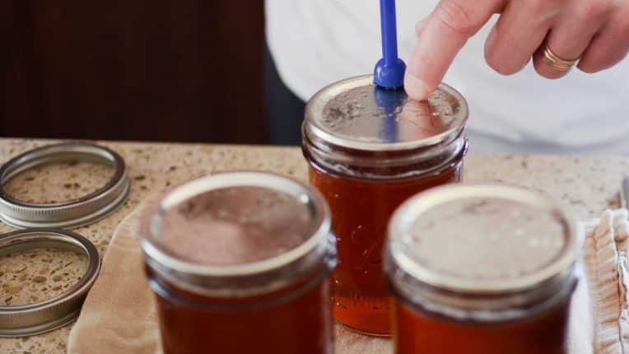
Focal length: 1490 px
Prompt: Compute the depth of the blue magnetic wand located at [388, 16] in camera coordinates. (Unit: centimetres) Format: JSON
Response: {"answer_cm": 63.9}

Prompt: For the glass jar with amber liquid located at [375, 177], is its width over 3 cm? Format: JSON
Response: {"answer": true}

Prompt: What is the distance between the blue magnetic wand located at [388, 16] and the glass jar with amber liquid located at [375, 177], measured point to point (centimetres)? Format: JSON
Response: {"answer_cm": 7.4}

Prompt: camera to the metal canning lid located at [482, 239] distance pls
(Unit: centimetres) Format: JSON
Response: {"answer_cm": 54.4}

